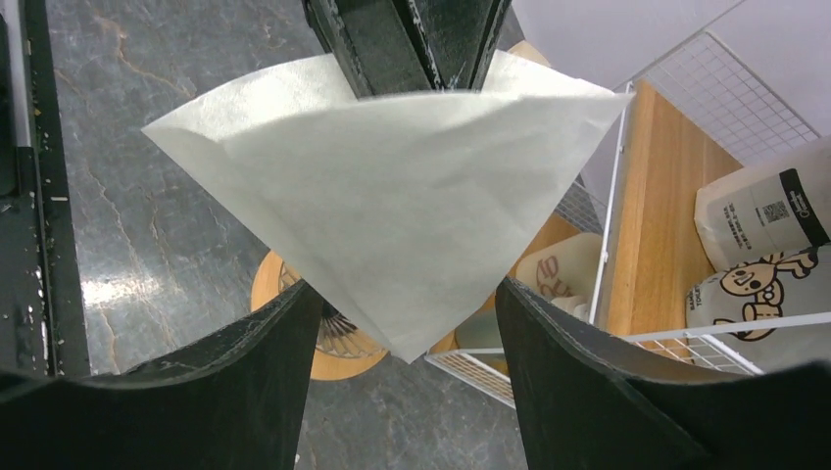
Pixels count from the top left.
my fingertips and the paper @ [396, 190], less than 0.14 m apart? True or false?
True.
